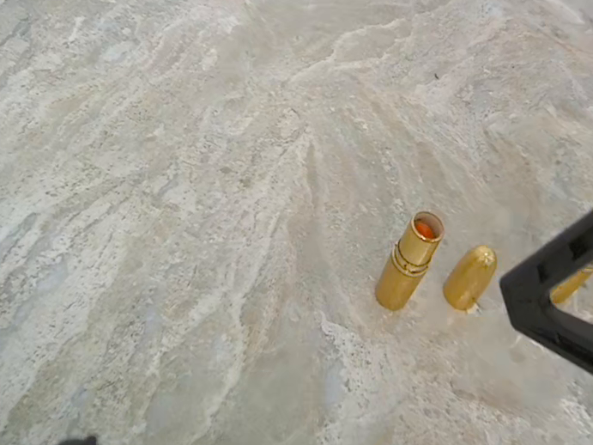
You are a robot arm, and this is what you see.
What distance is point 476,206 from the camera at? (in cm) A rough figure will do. Maybe 36 cm.
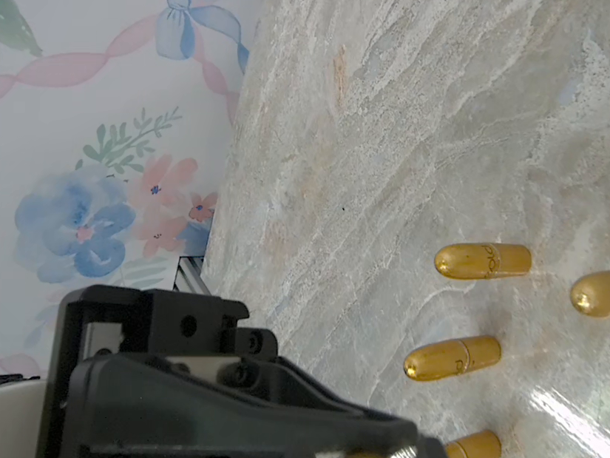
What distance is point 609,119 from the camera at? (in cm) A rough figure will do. Maybe 25 cm.
